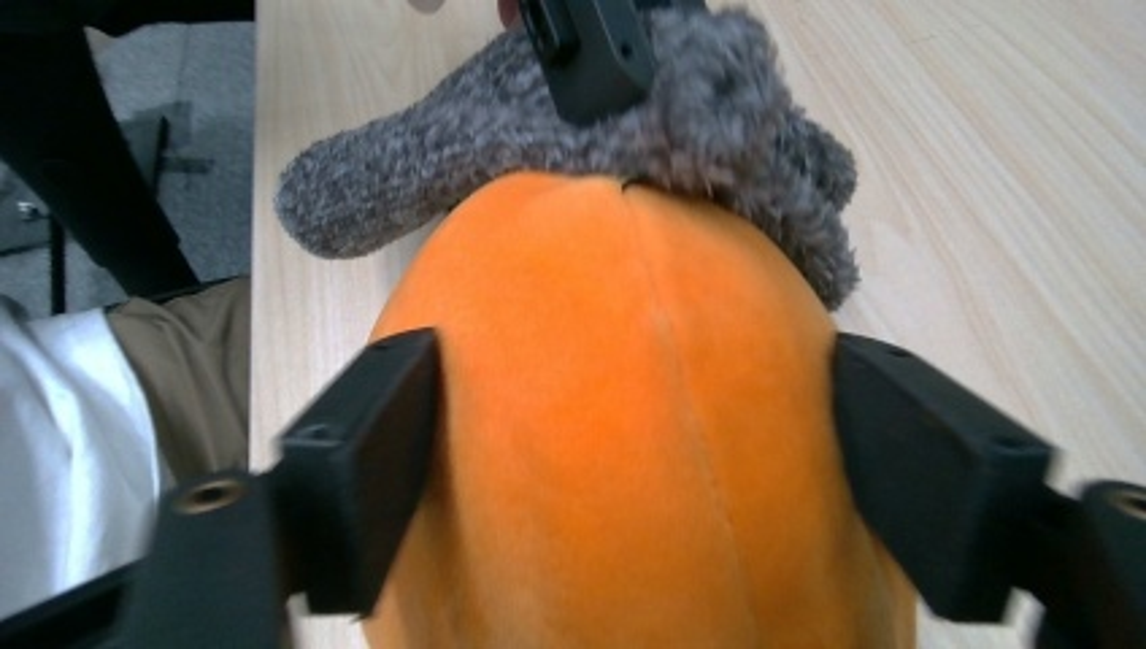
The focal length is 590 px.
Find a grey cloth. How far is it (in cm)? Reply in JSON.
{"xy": [717, 141], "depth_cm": 10.2}
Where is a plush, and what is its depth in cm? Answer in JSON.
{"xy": [631, 274], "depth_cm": 9.6}
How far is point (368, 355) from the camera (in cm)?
8.2
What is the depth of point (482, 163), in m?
0.128
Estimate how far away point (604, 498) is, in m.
0.072
